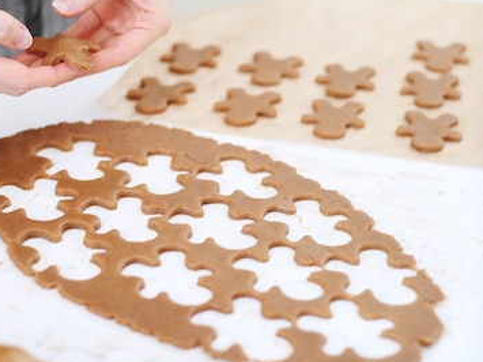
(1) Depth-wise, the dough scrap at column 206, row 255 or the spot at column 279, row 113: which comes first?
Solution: The dough scrap at column 206, row 255.
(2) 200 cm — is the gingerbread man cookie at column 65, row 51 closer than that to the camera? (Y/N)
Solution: Y.
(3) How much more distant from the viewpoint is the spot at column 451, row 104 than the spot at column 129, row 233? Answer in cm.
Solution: Roughly 18.9 cm.
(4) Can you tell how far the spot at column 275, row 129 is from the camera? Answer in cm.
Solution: Roughly 115.3 cm.
